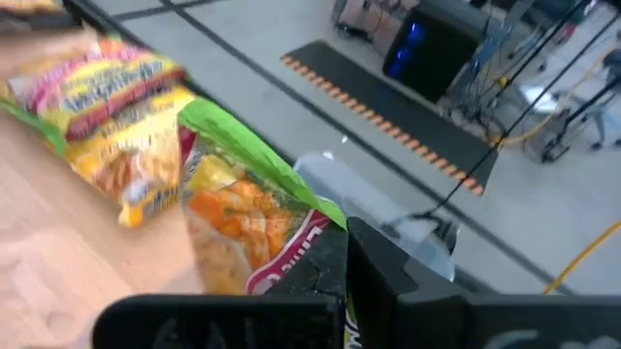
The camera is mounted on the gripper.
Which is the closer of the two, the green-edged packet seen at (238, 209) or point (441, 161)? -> the green-edged packet seen at (238, 209)
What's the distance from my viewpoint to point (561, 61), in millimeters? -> 3031 mm
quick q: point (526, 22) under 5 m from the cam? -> yep
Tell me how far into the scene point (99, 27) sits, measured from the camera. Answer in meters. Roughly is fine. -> 0.37 m
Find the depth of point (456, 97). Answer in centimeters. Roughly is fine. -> 225 cm
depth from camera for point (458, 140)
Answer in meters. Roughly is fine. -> 2.00 m
